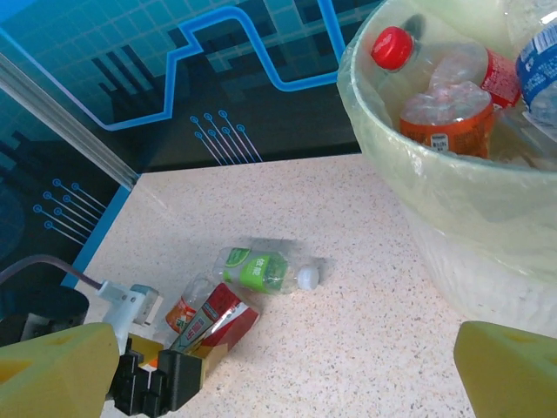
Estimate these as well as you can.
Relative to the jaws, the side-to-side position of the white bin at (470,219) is 10.2 cm right.
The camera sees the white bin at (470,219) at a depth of 18.4 cm.
